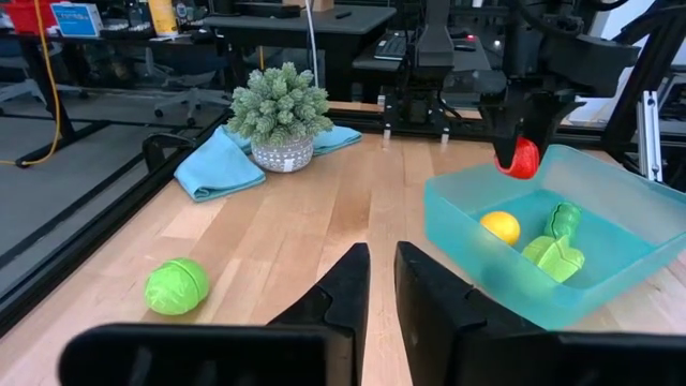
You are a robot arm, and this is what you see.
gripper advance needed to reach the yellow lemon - 0.247 m
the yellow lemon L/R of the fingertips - Right
